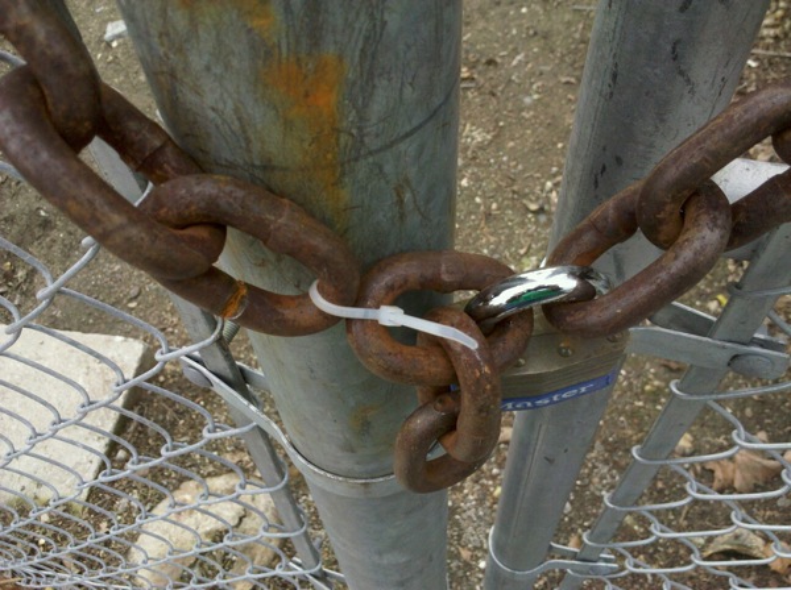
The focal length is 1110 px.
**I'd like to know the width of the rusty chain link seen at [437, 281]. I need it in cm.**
3.9 centimetres

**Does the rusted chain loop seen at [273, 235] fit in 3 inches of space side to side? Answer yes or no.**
yes

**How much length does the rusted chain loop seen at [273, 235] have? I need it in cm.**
6.0 centimetres

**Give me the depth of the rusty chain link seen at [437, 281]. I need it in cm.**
32.7 centimetres

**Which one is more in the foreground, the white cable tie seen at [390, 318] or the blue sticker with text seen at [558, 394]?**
the white cable tie

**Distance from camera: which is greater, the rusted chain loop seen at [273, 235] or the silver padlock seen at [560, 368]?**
the silver padlock

